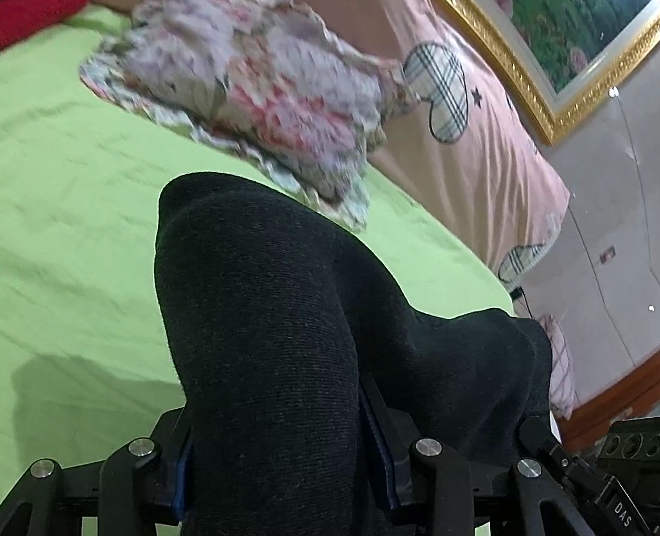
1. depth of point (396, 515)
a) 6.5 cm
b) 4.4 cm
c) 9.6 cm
a
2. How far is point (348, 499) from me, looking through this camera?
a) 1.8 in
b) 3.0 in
b
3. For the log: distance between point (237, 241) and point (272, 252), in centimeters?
1.2 cm
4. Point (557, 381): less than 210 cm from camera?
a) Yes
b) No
a
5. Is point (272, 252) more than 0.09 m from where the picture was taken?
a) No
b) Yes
b
